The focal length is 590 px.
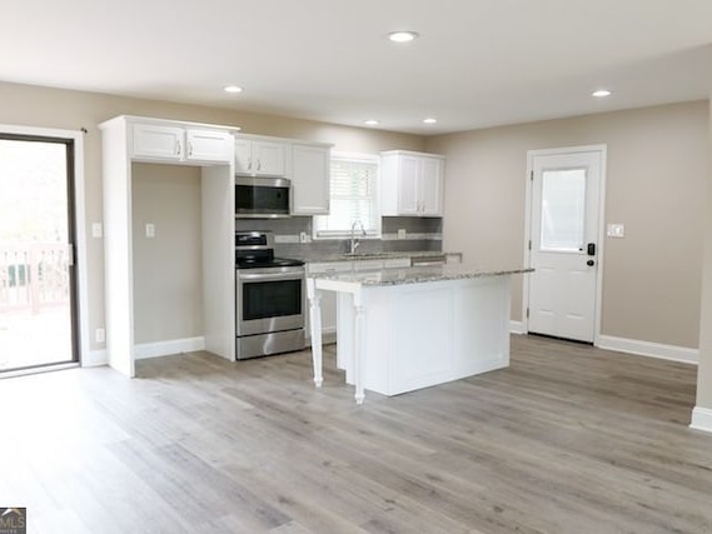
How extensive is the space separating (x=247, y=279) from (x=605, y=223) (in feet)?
12.5

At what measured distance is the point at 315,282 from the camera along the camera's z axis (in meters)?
4.64

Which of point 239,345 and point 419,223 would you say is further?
point 419,223

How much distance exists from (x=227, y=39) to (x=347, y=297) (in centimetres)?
213

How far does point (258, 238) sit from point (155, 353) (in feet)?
5.06

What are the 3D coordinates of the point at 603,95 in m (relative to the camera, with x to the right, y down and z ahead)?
(2.26, -1.57, 5.45)

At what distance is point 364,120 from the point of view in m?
6.88

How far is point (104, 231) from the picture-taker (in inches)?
211

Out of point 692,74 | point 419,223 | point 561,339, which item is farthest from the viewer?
point 419,223

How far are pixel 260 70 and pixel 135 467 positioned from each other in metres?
2.96

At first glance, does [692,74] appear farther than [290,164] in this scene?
No

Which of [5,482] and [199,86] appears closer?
[5,482]

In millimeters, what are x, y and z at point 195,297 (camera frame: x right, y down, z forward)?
(-1645, 308, 6057)

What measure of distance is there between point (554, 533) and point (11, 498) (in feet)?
8.40

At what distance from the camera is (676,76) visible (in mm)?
4732

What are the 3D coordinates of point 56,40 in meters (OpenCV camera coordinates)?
(-1.89, -1.43, 3.72)

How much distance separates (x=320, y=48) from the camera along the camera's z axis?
3.93 meters

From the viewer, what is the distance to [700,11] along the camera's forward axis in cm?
325

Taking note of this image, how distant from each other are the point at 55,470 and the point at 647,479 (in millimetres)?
3168

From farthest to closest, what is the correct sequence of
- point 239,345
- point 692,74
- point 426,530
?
point 239,345, point 692,74, point 426,530

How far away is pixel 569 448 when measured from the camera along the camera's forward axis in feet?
11.8

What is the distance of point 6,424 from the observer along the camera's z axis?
12.7 feet

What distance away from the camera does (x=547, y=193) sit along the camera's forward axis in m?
6.89
